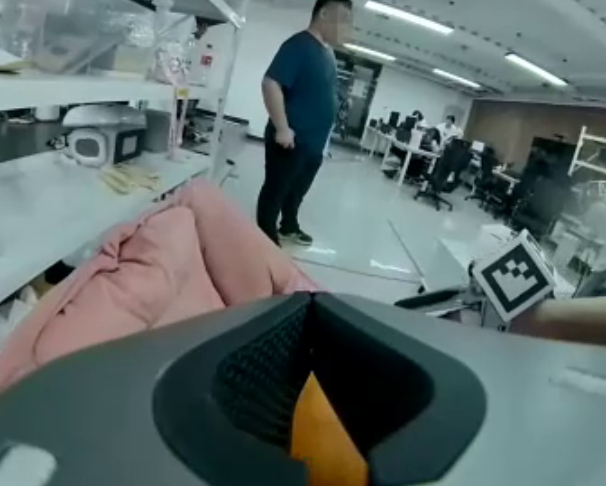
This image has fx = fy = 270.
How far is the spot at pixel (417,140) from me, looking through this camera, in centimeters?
I'd say 404.1 centimeters.
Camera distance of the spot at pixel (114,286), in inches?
Roughly 12.2 inches.
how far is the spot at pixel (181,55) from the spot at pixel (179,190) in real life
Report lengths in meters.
Approximately 0.697 meters.
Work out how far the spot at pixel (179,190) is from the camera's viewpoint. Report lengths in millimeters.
The spot at pixel (179,190) sits about 535 millimeters away.
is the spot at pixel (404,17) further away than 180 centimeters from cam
yep
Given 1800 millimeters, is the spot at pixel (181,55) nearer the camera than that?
yep
